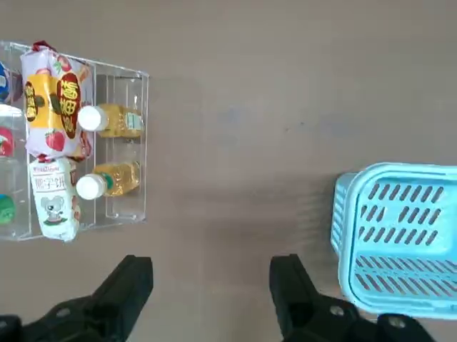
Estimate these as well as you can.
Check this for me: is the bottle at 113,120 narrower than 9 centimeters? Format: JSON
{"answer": true}
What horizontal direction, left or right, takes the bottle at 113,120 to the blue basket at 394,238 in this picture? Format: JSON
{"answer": "right"}
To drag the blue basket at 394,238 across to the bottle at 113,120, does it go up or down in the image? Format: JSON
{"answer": "up"}
